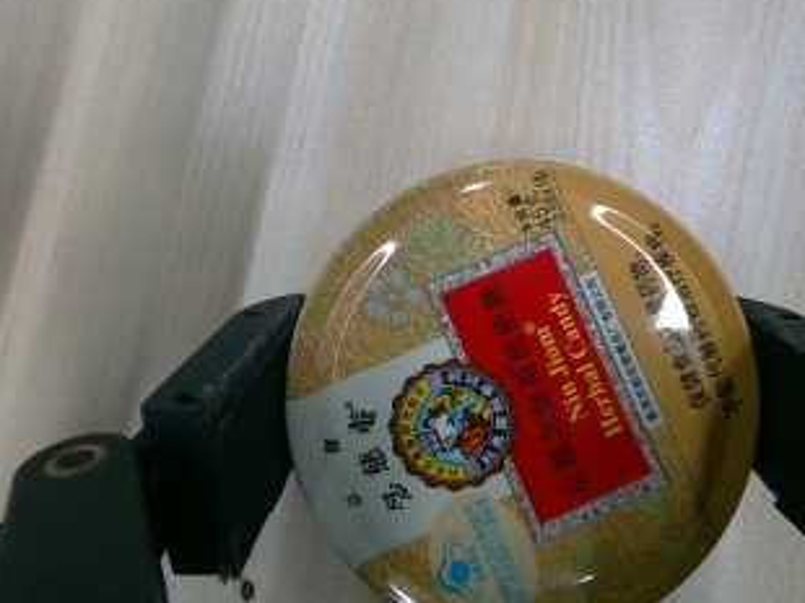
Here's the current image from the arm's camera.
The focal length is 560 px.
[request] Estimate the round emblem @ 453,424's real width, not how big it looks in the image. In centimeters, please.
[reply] Something like 1.5 cm.
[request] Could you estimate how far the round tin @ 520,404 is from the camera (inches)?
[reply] 2.8 in.
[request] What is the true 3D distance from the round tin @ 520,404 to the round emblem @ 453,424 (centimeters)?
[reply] Best guess: 0.9 cm.
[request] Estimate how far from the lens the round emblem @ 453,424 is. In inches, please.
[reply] The depth is 2.8 in.
